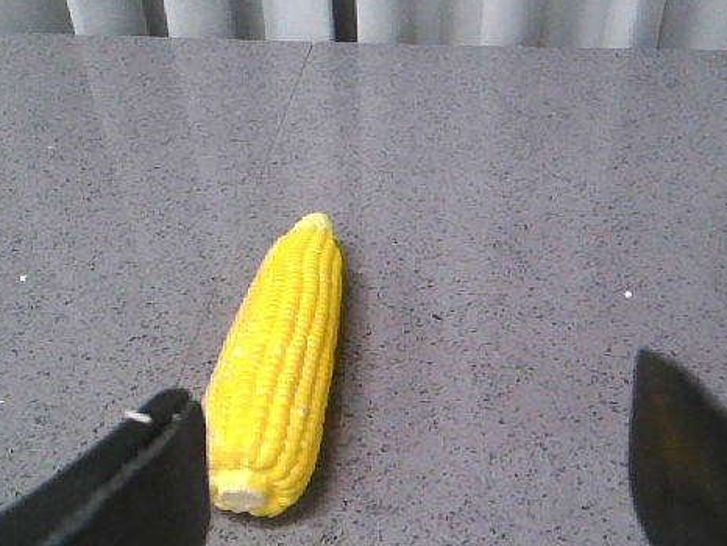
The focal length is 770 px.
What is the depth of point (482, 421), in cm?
35.2
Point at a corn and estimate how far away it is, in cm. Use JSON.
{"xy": [269, 386], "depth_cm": 30.7}
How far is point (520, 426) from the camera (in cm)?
34.9
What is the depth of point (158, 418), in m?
0.101
